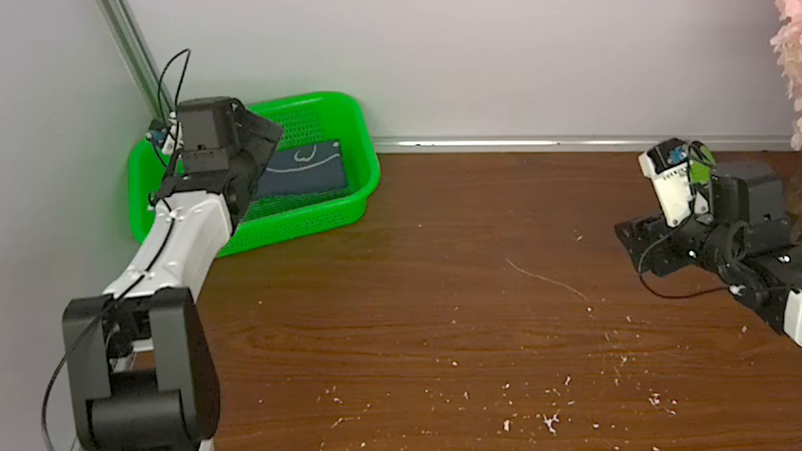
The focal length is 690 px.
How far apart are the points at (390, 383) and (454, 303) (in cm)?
15.7
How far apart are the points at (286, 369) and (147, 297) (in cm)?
45.8
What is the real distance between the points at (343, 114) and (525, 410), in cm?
59.2
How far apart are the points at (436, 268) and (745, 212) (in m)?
0.54
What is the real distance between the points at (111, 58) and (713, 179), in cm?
91.4
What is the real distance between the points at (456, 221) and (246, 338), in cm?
36.9
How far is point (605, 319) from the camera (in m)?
1.01
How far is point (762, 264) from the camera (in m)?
0.62
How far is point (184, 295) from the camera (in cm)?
52.9
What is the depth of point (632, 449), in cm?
88.7
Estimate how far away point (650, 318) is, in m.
1.01
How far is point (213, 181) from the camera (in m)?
0.72
